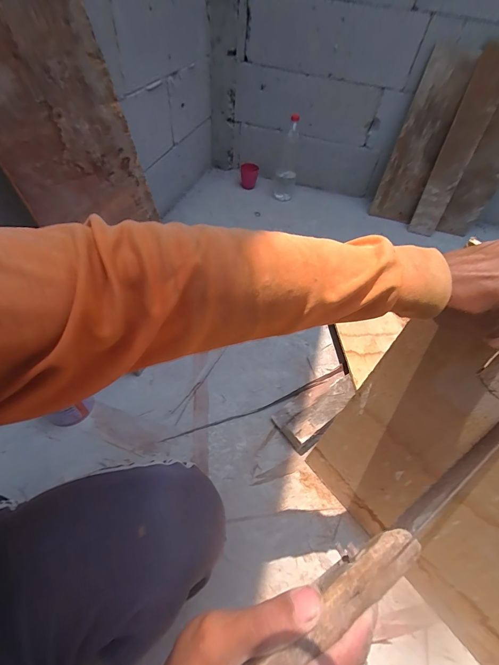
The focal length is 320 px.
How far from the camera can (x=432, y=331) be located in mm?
371

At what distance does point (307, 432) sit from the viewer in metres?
0.69

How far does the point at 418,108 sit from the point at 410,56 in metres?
0.15

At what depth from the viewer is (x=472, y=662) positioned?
0.53 m

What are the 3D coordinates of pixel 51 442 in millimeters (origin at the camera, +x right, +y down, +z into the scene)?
(-426, 238, 682)

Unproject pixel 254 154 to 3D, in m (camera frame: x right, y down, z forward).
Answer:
(0.021, -0.756, 1.341)

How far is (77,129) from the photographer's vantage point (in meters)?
0.53

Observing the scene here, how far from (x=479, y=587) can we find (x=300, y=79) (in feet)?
4.65

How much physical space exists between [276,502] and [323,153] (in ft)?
4.04

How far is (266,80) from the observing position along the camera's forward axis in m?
1.13

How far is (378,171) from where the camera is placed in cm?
129.5

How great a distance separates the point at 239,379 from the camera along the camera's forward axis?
0.82m

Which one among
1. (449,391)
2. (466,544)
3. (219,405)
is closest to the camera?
(449,391)

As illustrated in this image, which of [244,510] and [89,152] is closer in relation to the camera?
[89,152]

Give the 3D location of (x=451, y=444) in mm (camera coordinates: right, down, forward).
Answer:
(260, 144, 407)

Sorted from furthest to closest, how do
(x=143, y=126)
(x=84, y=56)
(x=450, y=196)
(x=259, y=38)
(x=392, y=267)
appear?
(x=450, y=196) > (x=259, y=38) > (x=143, y=126) > (x=84, y=56) > (x=392, y=267)

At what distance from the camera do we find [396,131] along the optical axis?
1178mm

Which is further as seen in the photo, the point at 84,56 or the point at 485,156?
the point at 485,156

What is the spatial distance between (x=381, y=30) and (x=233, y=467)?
133.3 centimetres

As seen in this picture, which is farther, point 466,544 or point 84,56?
point 84,56

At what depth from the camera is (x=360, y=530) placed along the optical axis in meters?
0.62

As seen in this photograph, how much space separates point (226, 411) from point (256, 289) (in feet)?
1.92

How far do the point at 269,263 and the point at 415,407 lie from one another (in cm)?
33.9
